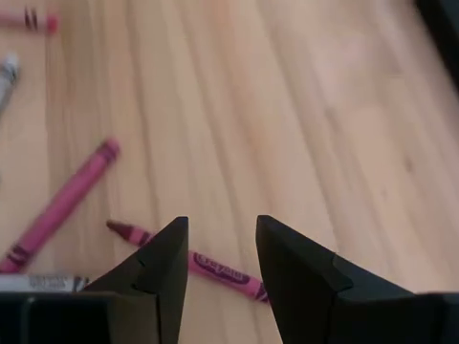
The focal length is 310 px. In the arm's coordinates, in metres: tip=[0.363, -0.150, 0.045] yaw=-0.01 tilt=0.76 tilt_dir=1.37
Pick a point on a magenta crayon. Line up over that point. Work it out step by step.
Magenta crayon: at (75, 190)
Where the gripper would land: (200, 247)
Offset right in the image ≈ -0.062 m
Offset up in the image ≈ 0.024 m
Image right, in the arm's axes = (cos(yaw), sin(yaw)) = (cos(-0.01), sin(-0.01)) = (1.000, -0.010)
Image up, in the arm's axes = (-sin(yaw), cos(yaw)) = (0.010, 1.000)
Move = offset right * image right + offset up * image up = -0.062 * (1.000, -0.010) + 0.024 * (0.010, 1.000) = (-0.062, 0.025) m
New position = tip + move = (0.363, -0.150) + (-0.062, 0.025) = (0.301, -0.125) m
Length of the move = sqrt((-0.062)^2 + 0.025^2) = 0.067 m
Lined up before the move (within 0.02 m)? 0.067 >= 0.02, so no
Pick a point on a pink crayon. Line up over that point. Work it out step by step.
Pink crayon: at (12, 18)
Where the gripper would land: (200, 247)
Offset right in the image ≈ -0.112 m
Offset up in the image ≈ 0.128 m
Image right, in the arm's axes = (cos(yaw), sin(yaw)) = (cos(-0.01), sin(-0.01)) = (1.000, -0.010)
Image up, in the arm's axes = (-sin(yaw), cos(yaw)) = (0.010, 1.000)
Move = offset right * image right + offset up * image up = -0.112 * (1.000, -0.010) + 0.128 * (0.010, 1.000) = (-0.111, 0.129) m
New position = tip + move = (0.363, -0.150) + (-0.111, 0.129) = (0.252, -0.021) m
Length of the move = sqrt((-0.111)^2 + 0.129^2) = 0.170 m
Lined up before the move (within 0.02 m)? 0.170 >= 0.02, so no
